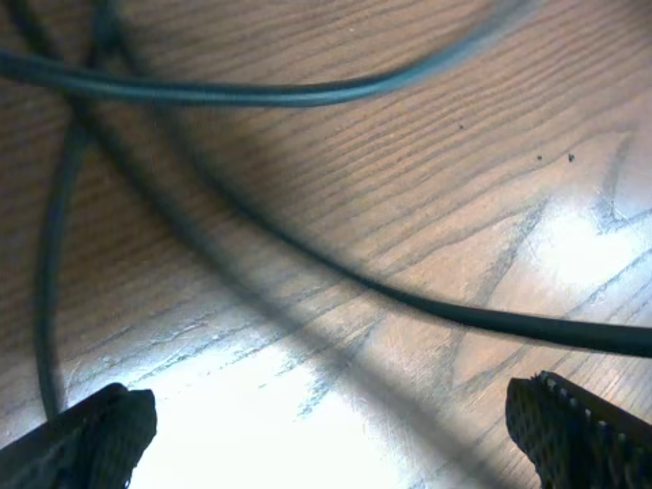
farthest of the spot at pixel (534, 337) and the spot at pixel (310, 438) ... the spot at pixel (534, 337)
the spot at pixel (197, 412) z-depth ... 13.9 cm
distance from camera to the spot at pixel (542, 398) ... 8.3 cm
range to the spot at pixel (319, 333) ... 15.8 cm
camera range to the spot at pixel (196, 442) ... 13.9 cm
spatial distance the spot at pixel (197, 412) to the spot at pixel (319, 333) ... 4.8 cm
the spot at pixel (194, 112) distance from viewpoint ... 13.6 cm
